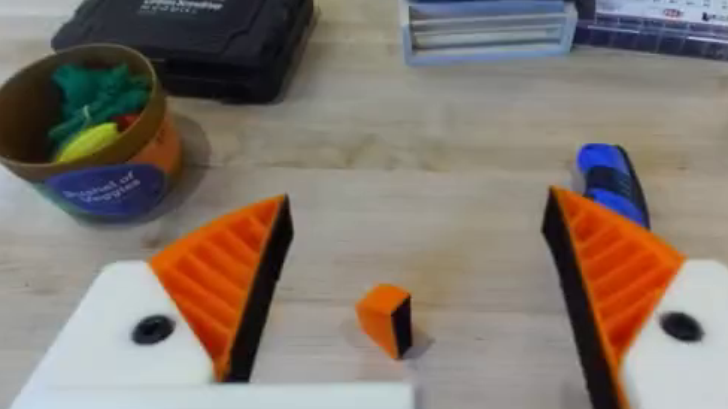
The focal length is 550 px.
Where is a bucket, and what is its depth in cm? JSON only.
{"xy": [112, 184], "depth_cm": 44.3}
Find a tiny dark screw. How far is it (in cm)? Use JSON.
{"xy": [155, 327], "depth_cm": 11.9}
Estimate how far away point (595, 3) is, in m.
0.59
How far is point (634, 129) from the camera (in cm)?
53.5
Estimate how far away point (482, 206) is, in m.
0.49
